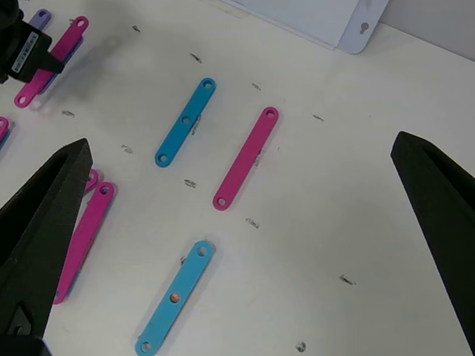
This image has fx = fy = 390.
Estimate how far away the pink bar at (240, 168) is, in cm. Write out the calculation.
Physical size ≈ 12.9 cm
Opposite edges: (217, 209), (275, 108)
Size in pixels = sqrt((275 - 217)^2 + (209 - 108)^2) = 116 px
Distance = focal length * physical size / size in pixels = 390 * 12.9 / 116 = 43.4 cm
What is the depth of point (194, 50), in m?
0.476
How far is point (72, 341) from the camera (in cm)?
37.3
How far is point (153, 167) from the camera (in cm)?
42.8
